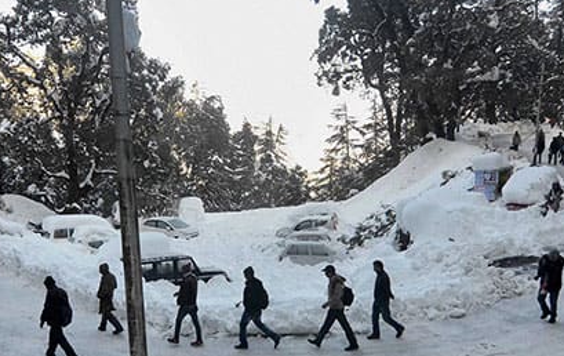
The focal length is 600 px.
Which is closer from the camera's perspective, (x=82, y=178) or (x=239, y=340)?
(x=239, y=340)

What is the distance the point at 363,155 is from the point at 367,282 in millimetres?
45096

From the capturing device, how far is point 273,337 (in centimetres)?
1130

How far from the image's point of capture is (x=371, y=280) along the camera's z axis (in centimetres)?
1597

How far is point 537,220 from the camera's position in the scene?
18.8 m

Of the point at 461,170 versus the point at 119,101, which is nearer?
the point at 119,101

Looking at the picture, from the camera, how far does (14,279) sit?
17613 mm

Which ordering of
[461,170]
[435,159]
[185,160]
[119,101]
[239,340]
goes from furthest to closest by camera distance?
[185,160]
[435,159]
[461,170]
[239,340]
[119,101]

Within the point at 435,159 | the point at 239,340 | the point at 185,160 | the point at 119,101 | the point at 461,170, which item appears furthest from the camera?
the point at 185,160

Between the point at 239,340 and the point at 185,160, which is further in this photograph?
the point at 185,160

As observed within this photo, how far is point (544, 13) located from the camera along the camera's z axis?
63354 mm

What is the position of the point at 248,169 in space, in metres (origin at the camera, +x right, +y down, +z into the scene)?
(-3.67, -0.76, 63.75)

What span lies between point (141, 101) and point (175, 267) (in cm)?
2224

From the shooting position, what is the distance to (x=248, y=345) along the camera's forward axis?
11.3 m

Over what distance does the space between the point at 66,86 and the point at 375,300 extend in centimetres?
3037

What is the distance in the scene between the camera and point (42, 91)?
36.7m

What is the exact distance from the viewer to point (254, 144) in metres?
66.0

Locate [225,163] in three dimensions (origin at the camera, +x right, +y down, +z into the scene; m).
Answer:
(-5.69, -1.25, 58.87)

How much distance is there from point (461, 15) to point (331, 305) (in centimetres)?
2742

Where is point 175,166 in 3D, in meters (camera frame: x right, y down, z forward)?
(-9.47, -0.89, 52.62)

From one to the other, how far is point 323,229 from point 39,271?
12.9 metres

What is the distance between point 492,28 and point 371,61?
7.31 meters

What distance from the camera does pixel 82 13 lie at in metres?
36.1
